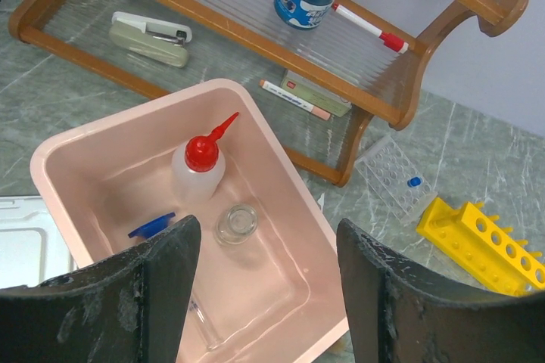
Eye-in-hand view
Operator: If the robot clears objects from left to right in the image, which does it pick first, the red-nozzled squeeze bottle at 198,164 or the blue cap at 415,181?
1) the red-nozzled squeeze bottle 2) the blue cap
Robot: 1
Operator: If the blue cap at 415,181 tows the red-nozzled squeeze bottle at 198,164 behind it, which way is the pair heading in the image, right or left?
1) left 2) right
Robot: 2
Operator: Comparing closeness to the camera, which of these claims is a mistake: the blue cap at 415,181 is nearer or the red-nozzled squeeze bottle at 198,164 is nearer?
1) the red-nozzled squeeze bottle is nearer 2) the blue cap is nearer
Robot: 2
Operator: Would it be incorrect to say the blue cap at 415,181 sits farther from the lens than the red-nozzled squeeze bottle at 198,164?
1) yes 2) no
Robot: 2
